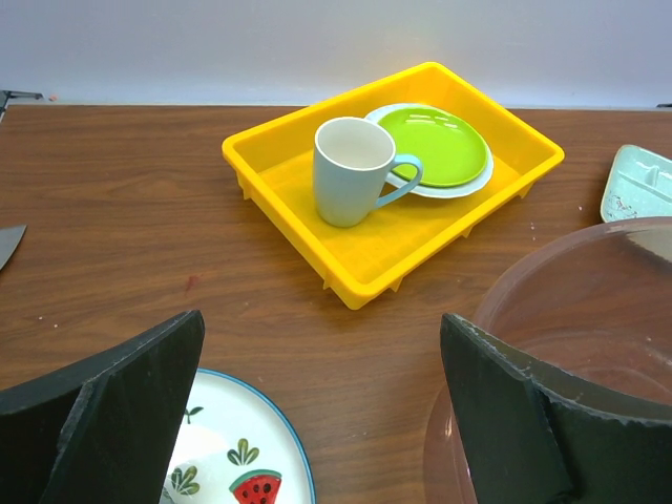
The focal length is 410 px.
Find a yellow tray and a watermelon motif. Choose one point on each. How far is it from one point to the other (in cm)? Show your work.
Yellow tray: at (364, 259), depth: about 46.2 cm
Watermelon motif: at (257, 487), depth: about 28.5 cm
Gap across the image: about 17.9 cm
Depth gap = 46.2 - 28.5 = 17.7 cm
Total distance = sqrt(gap across the image^2 + depth gap^2) = sqrt(17.9^2 + 17.7^2) = 25.2 cm
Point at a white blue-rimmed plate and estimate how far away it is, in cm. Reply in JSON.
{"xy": [238, 452], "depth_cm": 29.6}
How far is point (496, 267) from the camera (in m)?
0.486
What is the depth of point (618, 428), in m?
0.054
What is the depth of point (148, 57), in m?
0.548
